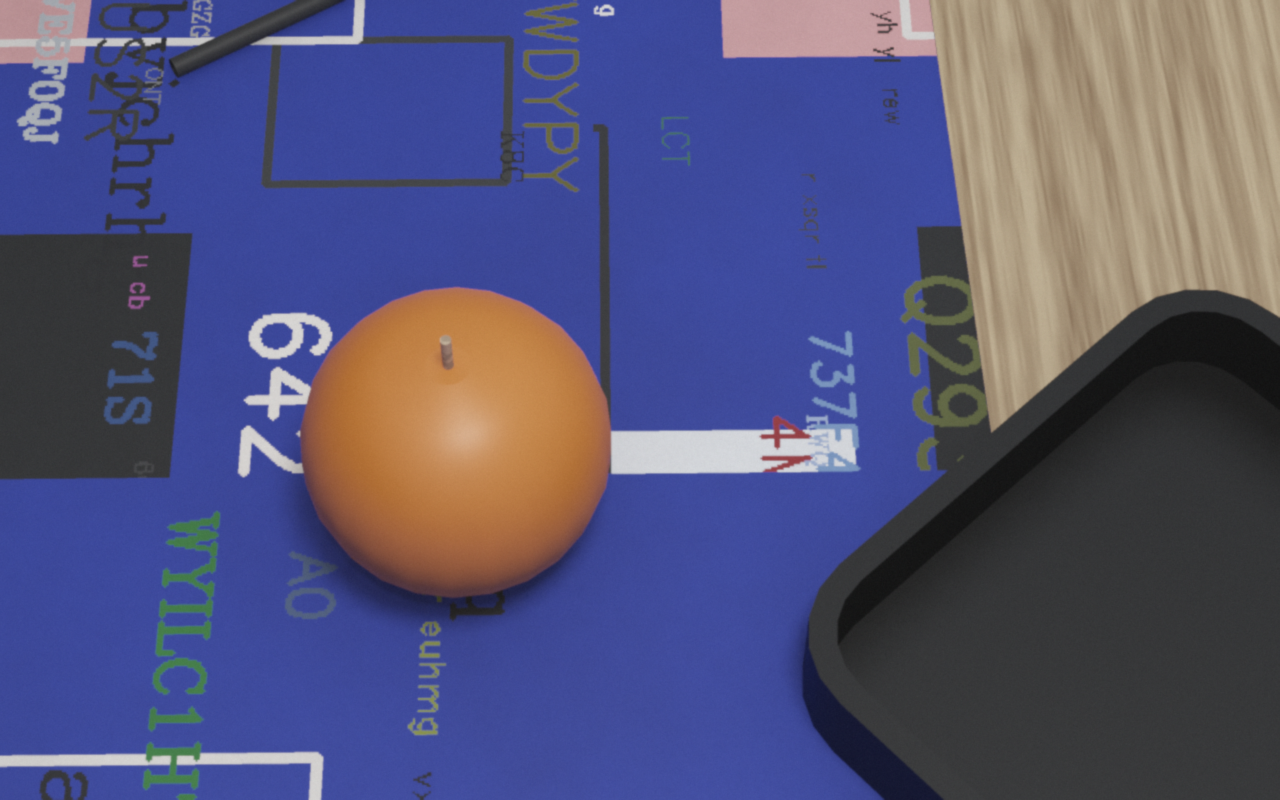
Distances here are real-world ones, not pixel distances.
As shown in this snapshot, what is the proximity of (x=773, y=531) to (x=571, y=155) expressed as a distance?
0.124 meters

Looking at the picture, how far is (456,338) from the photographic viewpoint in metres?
0.588

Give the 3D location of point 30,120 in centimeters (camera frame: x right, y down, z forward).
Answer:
(-16.2, -7.4, 70.2)

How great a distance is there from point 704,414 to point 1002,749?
11.4cm

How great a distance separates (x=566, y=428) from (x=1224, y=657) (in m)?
0.164

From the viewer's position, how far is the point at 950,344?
665 mm

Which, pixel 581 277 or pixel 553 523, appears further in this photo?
pixel 581 277

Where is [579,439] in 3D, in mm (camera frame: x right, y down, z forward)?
(-14, 9, 591)

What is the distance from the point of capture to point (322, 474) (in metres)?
0.591

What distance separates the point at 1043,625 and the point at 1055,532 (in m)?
0.025

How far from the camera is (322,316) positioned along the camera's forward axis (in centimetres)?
66.9

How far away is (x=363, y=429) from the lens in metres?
0.582

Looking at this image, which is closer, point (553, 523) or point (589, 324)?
point (553, 523)

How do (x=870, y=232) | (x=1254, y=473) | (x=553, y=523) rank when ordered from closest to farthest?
(x=553, y=523) < (x=1254, y=473) < (x=870, y=232)

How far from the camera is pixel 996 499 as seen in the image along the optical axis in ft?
2.088

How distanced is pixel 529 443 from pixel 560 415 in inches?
0.42

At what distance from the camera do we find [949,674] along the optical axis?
613 millimetres

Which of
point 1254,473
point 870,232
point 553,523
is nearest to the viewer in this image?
point 553,523

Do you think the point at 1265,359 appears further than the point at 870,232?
No

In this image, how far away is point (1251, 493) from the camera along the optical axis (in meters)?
0.638

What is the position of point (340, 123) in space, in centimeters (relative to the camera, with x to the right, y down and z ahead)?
(-7.9, -7.3, 70.2)

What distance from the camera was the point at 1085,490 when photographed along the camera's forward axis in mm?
639

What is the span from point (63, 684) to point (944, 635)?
205 millimetres
